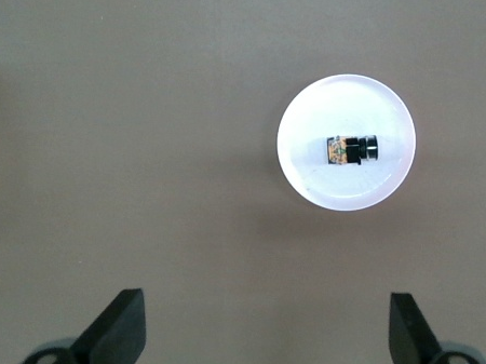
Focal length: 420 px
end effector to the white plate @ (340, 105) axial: 16 in
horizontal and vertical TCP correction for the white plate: 3 in right, then 3 in up
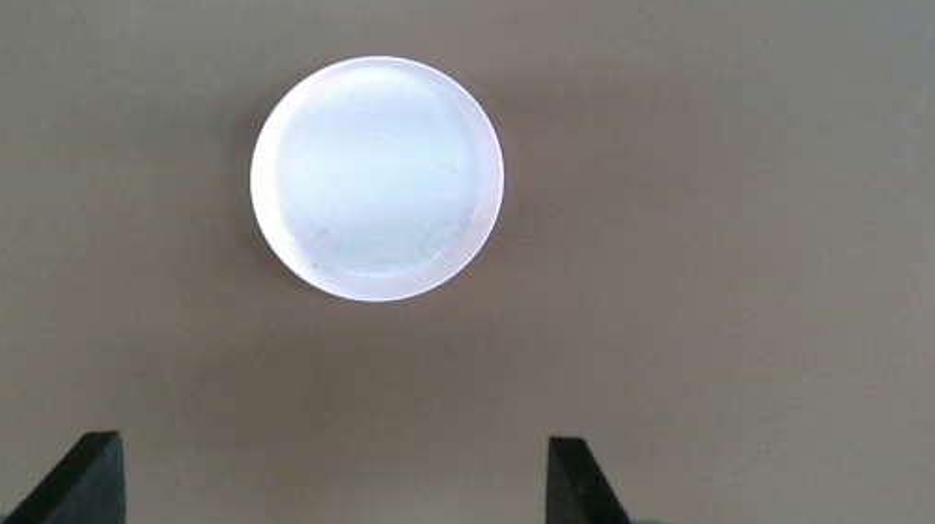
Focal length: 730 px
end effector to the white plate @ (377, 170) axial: 15 in
